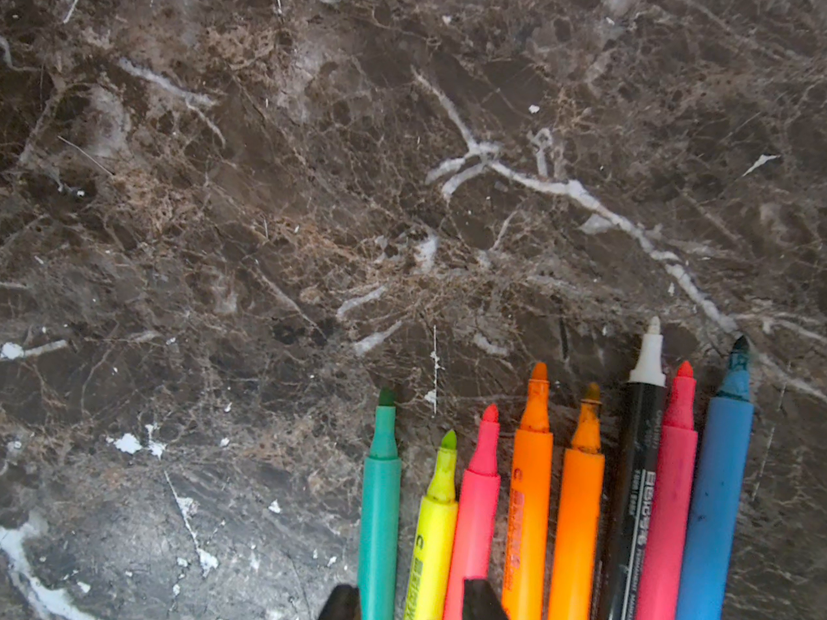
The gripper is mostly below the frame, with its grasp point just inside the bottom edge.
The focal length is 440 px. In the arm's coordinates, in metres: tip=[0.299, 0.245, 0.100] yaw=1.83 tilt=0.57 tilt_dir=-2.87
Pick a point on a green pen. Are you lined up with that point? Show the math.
Green pen: pixel (377, 510)
Spot straight below the gripper: (413, 514)
Error right in the image: about -0.015 m
Error up in the image: about 0.003 m
Image right, in the arm's axes = (cos(yaw), sin(yaw)) = (cos(1.83), sin(1.83)) = (-0.256, 0.967)
Image up, in the arm's axes = (-sin(yaw), cos(yaw)) = (-0.967, -0.256)
Move = error right * image right + error up * image up = -0.015 * (-0.256, 0.967) + 0.003 * (-0.967, -0.256) = (0.001, -0.015) m
Goal = tip + move = (0.299, 0.245) + (0.001, -0.015) = (0.300, 0.230) m
Length of the move = sqrt(0.001^2 + (-0.015)^2) = 0.015 m
Lined up (within 0.02 m)? 0.015 < 0.02, so yes
